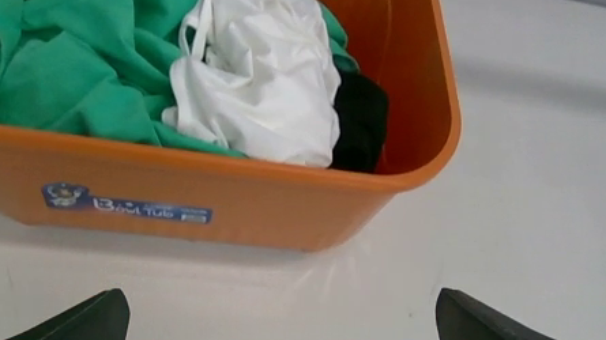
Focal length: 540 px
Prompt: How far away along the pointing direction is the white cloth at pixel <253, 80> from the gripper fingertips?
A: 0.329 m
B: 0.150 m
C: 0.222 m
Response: C: 0.222 m

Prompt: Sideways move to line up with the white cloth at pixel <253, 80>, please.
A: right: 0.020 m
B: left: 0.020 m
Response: B: left: 0.020 m

